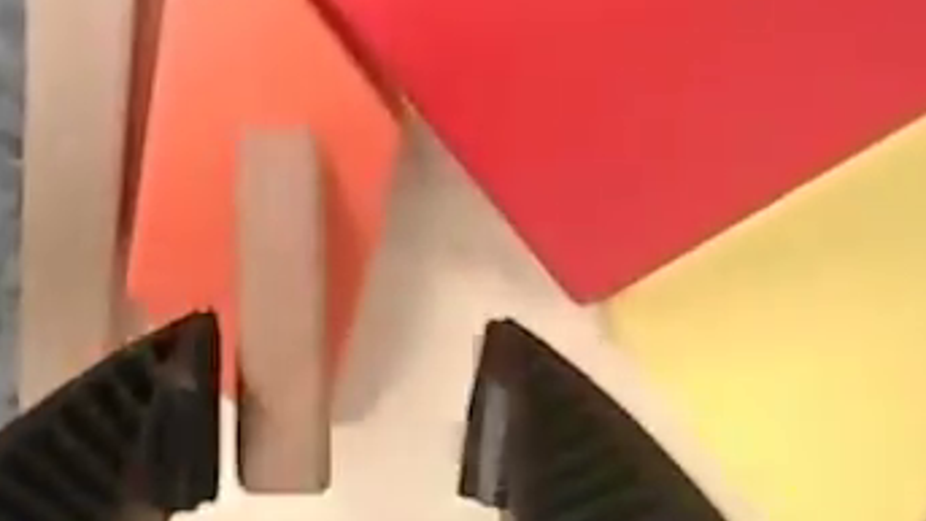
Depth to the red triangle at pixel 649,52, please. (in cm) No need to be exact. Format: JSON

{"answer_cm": 12}

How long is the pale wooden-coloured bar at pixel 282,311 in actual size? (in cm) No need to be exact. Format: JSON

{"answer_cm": 4}

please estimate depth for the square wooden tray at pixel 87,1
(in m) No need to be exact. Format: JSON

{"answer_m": 0.12}

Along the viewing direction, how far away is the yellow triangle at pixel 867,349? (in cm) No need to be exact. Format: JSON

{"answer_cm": 14}

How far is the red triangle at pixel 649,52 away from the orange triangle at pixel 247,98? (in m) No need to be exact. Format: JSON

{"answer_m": 0.04}

